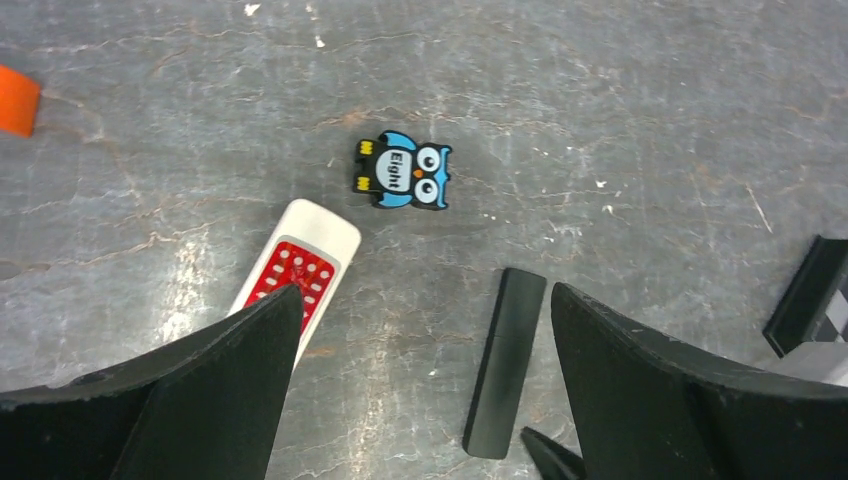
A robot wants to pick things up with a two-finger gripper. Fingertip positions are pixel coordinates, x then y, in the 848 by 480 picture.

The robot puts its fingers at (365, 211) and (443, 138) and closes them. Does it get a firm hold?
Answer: Yes

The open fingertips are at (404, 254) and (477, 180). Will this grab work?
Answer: No

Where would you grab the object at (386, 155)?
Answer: [[394, 224], [404, 125]]

